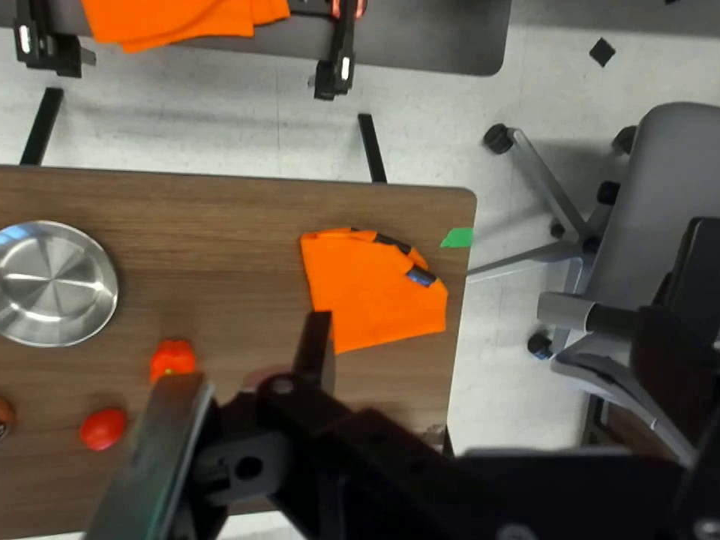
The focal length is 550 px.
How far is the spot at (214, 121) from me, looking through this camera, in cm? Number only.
126
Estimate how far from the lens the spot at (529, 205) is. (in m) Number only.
1.47
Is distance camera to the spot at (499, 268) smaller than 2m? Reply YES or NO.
YES.
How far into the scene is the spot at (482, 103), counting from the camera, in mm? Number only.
1368
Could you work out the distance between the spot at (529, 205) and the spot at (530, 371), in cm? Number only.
51
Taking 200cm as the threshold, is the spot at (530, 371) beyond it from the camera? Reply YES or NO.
NO.
